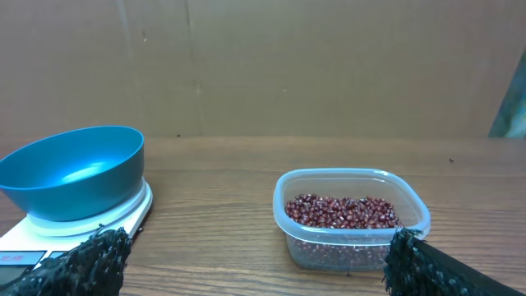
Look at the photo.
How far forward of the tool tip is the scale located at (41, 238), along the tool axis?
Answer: about 6.6in
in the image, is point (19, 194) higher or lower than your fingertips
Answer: higher
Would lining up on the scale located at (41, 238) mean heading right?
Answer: no
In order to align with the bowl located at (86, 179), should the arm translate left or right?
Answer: left
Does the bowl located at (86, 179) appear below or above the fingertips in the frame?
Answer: above
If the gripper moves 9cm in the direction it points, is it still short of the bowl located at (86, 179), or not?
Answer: yes
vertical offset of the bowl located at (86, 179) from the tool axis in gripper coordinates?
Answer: down: 3.2in
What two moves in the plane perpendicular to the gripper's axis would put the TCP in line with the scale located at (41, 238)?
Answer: left: 10.4in / down: 6.3in
